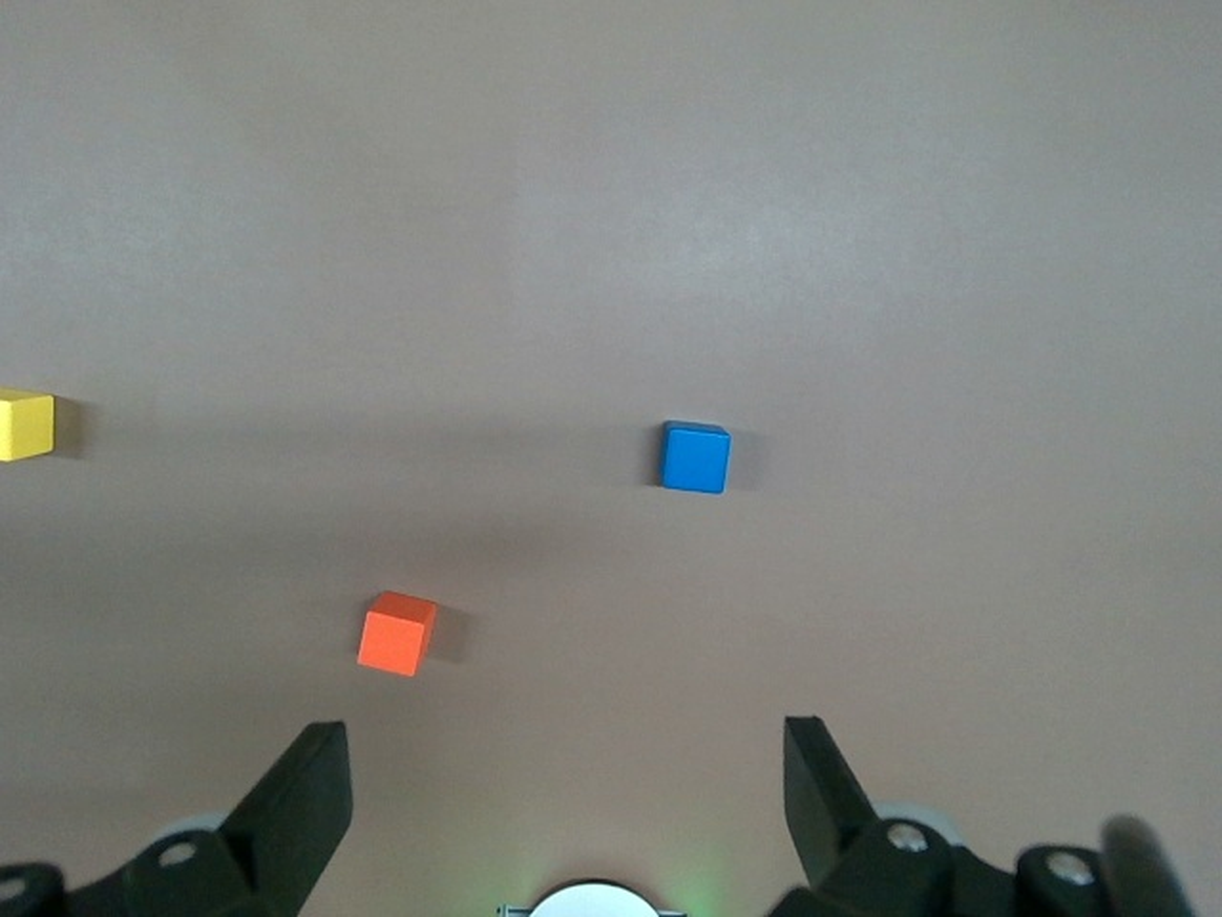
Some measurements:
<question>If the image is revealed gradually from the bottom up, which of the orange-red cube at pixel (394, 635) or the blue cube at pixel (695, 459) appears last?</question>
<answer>the blue cube</answer>
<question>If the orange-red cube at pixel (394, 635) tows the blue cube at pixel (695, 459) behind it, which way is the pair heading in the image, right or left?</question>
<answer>left</answer>
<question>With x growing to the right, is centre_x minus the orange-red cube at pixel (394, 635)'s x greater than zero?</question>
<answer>yes</answer>
